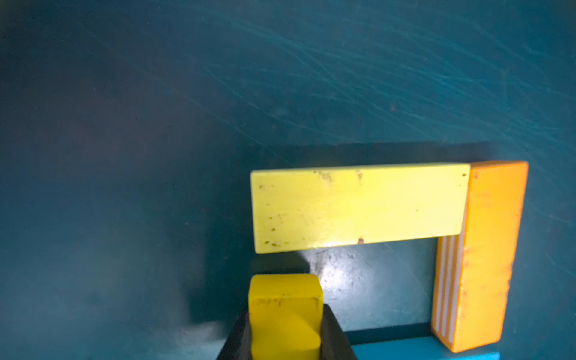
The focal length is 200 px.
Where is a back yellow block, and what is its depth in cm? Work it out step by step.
Location: (331, 206)
Opposite edges: (253, 212), (464, 203)
Size in the image = √((464 - 253)² + (212 - 203)²) = 211 px
True size ≈ 8.8 cm
Distance from the camera = focal length · true size / size in the image = 200 · 8.8 / 211 = 8.3 cm
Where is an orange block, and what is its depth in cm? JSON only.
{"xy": [475, 259], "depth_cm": 9.0}
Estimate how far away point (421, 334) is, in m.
0.112
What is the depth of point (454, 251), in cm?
9.3
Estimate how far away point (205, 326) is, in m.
0.094
